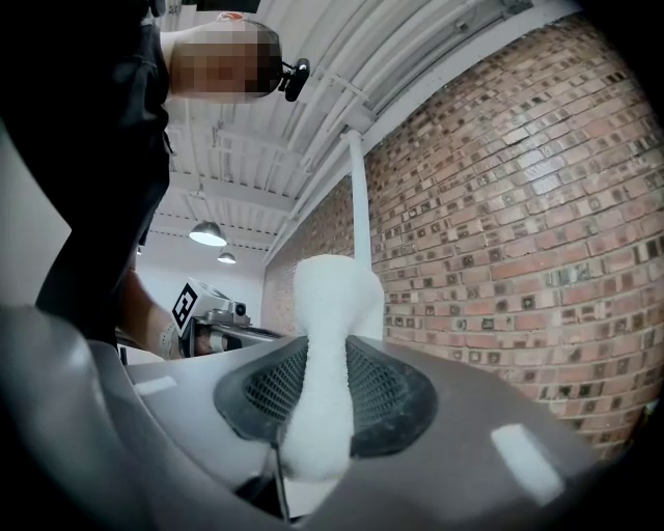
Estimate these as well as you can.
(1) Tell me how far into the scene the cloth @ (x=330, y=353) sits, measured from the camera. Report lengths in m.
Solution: 0.100 meters
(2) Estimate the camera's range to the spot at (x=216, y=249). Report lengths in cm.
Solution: 425.0 centimeters
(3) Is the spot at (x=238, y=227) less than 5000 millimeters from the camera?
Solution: yep
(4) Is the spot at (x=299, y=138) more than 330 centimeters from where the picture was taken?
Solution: nope
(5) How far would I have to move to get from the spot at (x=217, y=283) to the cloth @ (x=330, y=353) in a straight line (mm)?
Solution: 5379 millimeters
